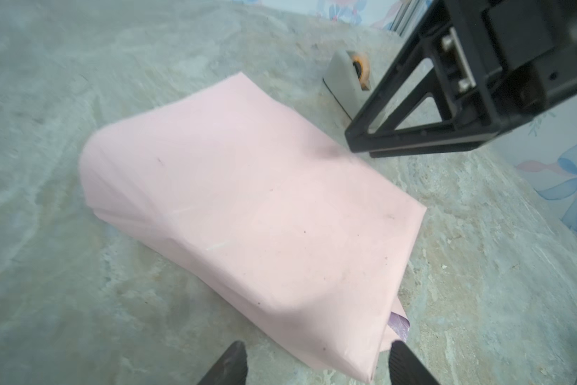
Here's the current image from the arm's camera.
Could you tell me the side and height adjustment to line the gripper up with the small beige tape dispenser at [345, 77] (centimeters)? 4.3 cm to the right, 10.2 cm up.
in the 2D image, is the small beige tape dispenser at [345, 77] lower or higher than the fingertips Higher.
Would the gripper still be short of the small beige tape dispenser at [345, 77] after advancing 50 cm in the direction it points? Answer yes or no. No.
